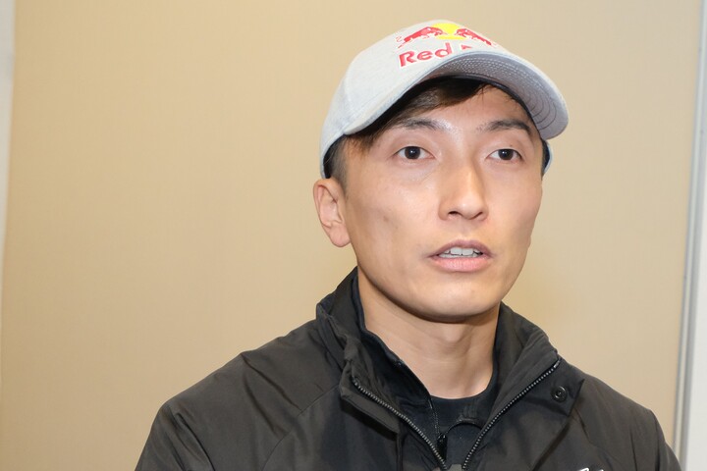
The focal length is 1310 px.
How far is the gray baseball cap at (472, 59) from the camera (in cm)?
100.0
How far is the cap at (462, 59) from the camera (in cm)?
100.0
